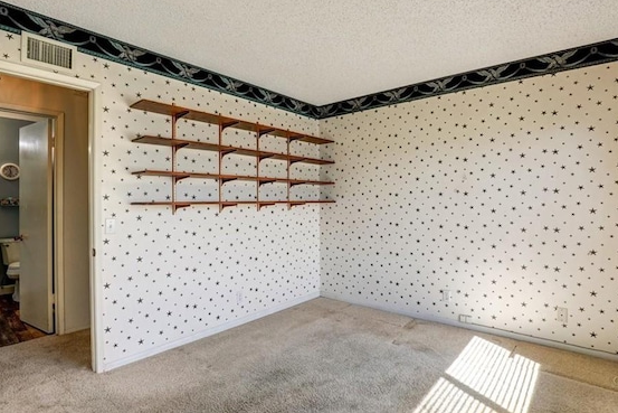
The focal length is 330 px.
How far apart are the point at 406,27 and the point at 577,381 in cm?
274

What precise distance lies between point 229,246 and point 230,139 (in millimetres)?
1097

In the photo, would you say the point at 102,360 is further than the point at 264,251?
No

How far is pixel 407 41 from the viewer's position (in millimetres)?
2600

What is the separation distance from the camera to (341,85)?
11.8 ft

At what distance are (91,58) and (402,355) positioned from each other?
3.32m

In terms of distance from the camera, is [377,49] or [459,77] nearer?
[377,49]

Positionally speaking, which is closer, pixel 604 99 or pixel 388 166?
pixel 604 99

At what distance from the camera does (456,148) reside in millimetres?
3341

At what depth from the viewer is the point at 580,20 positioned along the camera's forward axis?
7.63 ft

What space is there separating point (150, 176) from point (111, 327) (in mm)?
1212

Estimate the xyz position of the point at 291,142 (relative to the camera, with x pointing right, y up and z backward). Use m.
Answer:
(-0.22, 0.78, -4.12)

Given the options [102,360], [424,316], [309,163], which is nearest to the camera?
[102,360]

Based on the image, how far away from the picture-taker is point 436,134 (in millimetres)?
3473

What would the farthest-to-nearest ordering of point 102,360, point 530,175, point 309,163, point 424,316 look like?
point 309,163
point 424,316
point 530,175
point 102,360

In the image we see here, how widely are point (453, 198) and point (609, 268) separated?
1300 millimetres

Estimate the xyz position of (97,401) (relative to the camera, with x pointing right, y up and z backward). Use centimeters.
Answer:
(-133, -123, -210)

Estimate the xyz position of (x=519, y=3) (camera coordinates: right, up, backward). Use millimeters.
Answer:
(1321, 1272, -2115)

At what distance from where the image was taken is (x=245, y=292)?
11.6 feet

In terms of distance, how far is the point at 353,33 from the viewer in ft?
8.04

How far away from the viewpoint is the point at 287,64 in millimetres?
3020

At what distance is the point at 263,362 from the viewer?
2.64m

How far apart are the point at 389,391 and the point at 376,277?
1771 millimetres
